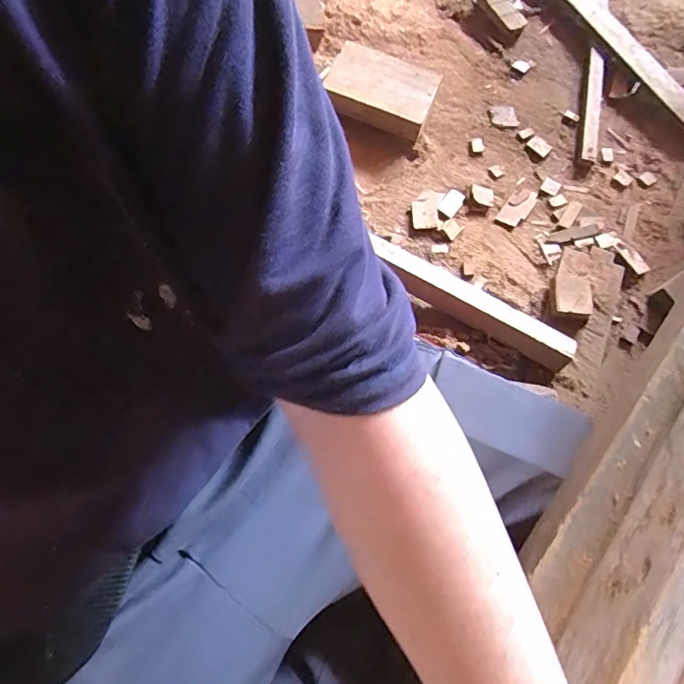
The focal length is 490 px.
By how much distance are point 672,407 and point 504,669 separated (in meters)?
0.257

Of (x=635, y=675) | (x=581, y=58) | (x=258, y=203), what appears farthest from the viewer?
(x=581, y=58)

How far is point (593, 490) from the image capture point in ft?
1.274

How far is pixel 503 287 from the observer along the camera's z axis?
730 millimetres

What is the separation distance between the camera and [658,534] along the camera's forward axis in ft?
1.103

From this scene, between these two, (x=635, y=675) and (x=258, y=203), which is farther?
(x=635, y=675)

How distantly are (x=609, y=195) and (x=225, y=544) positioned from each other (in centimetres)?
72.9

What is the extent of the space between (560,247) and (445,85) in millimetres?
348

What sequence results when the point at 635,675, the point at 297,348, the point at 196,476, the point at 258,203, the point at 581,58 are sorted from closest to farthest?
the point at 258,203, the point at 297,348, the point at 635,675, the point at 196,476, the point at 581,58

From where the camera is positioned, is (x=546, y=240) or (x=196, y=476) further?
(x=546, y=240)

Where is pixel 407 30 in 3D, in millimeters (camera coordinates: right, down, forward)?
(119, -570, 851)

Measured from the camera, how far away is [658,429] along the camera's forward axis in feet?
1.255

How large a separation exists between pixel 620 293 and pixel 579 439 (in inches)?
14.10

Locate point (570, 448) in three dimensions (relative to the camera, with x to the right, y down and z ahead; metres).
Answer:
(0.206, 0.094, 0.449)

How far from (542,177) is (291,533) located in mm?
652

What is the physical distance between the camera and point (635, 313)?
69.6cm

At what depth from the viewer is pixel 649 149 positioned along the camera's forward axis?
77.6 cm

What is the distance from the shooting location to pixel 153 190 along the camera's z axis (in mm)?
200

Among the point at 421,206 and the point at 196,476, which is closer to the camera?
the point at 196,476

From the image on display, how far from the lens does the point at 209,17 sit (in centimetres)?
16.4

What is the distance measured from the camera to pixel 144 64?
16.5 cm

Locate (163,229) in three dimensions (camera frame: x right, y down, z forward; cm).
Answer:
(-7.7, -4.9, 21.2)

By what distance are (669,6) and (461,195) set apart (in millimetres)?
548
